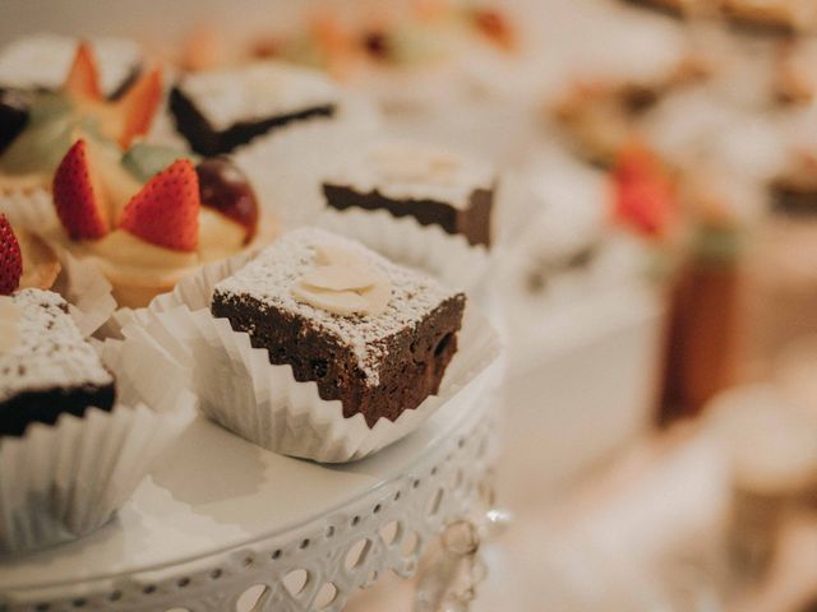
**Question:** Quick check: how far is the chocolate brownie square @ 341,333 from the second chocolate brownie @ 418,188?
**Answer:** It's about 3.0 inches.

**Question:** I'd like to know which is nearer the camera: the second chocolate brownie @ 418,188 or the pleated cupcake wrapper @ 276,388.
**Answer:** It looks like the pleated cupcake wrapper is nearer.

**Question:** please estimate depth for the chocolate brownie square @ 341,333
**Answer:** Roughly 10.6 inches.

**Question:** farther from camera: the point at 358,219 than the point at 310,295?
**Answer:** Yes.

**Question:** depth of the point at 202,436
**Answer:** It's about 10.7 inches away.

